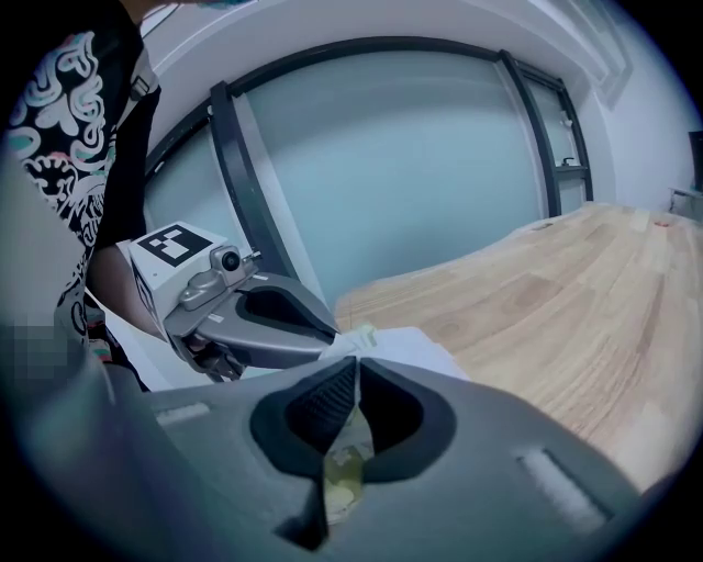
Measured from the camera, the surface at column 280, row 205 is sixty-eight centimetres away.
Seen from the camera, the surface at column 221, row 260 lies at a depth of twelve centimetres.
Comparing how far the surface at column 381, row 240 and the surface at column 480, row 350 are from the camera, the nearer is the surface at column 480, row 350.
The surface at column 381, row 240 and the surface at column 480, row 350 are sixty-six centimetres apart.
Measured from the camera, the surface at column 293, row 294 is fourteen centimetres away.
By my estimate, the surface at column 332, row 210 is seventy-one centimetres from the camera.
Seen from the camera, the surface at column 364, row 200 lies at a depth of seventy centimetres.
The estimated distance from the surface at column 332, row 210 to the surface at column 293, row 294 is sixty-five centimetres.
